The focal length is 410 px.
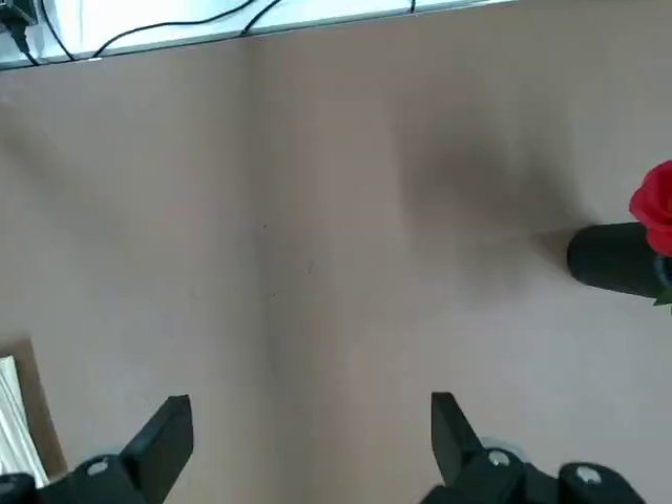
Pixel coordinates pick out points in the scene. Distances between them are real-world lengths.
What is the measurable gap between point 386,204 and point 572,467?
22.33 inches

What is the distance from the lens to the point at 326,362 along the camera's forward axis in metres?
0.65

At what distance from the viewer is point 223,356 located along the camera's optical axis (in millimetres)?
657

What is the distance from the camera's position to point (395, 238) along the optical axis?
0.65 m

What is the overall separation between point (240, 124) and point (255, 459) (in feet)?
1.78

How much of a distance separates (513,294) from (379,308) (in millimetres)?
214

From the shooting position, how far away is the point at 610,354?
0.64 m

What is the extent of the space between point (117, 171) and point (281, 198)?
27.4cm

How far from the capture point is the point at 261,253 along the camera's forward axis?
65.2 centimetres

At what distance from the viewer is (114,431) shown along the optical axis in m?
0.66

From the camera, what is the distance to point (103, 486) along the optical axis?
3.58 inches

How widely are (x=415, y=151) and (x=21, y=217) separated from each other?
2.134 feet

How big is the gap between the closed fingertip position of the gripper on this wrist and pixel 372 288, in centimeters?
49.7

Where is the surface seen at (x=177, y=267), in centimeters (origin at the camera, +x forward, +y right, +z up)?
(65.7, -25.8, -2.2)

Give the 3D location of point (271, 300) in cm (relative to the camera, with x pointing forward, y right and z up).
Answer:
(65.3, -10.6, -7.5)

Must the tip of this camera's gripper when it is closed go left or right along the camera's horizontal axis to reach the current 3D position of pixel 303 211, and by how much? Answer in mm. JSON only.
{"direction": "left", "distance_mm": 45}

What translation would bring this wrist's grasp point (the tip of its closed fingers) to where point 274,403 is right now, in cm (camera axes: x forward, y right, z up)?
(50.1, -9.3, -18.8)

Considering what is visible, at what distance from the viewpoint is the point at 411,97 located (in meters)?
0.64

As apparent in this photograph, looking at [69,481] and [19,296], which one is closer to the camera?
[69,481]

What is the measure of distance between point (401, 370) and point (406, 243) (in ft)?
0.67

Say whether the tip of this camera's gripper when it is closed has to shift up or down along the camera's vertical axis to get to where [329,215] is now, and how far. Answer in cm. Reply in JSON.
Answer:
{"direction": "up", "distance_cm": 11.5}

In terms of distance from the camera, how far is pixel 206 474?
2.170ft

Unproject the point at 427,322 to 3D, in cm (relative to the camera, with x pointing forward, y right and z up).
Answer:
(64.8, 14.4, -11.0)

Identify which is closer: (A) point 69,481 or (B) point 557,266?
(A) point 69,481
